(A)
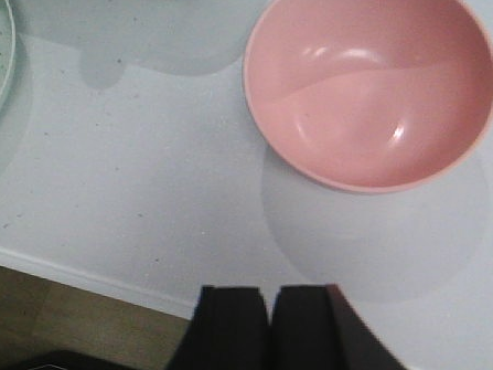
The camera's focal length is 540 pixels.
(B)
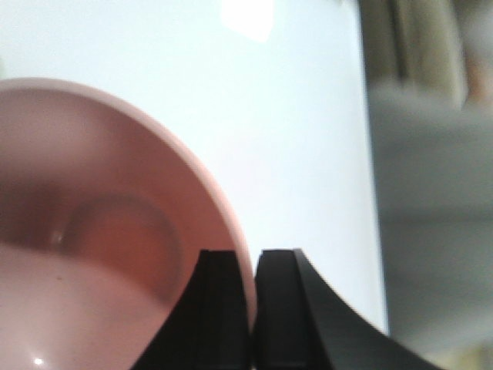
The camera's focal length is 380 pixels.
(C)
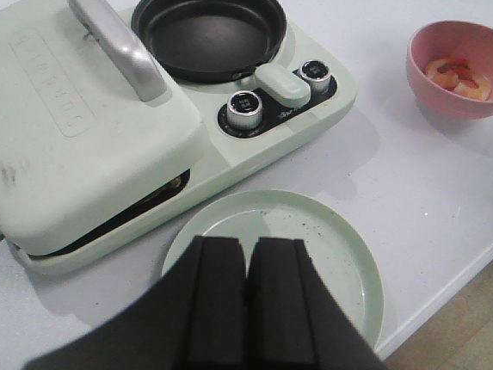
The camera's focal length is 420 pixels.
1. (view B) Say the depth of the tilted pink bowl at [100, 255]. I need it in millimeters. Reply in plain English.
Looks like 177 mm.
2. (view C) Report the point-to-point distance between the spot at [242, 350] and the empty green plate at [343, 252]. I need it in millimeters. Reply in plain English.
328 mm or so.
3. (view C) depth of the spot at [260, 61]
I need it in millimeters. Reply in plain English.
Roughly 428 mm from the viewpoint.
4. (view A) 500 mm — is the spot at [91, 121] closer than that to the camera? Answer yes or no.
Yes.
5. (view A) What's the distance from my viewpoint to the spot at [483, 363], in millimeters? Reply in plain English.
Approximately 299 mm.
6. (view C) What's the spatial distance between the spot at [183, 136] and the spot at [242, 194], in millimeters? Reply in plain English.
It's about 106 mm.
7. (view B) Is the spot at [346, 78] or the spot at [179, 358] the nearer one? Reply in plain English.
The spot at [179, 358] sits closer.
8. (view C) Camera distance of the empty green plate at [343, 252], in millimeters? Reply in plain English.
Close to 388 mm.
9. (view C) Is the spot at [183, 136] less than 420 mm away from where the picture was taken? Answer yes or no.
Yes.
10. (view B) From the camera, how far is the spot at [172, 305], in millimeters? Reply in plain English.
Around 167 mm.
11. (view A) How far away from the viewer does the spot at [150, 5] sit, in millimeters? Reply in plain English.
It's 373 mm away.
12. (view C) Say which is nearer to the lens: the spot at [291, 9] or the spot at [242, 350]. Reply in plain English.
The spot at [242, 350] is closer.
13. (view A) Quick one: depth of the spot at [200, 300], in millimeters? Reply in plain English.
It's roughly 102 mm from the lens.
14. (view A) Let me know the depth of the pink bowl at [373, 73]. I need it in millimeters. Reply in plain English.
It's roughly 344 mm from the lens.
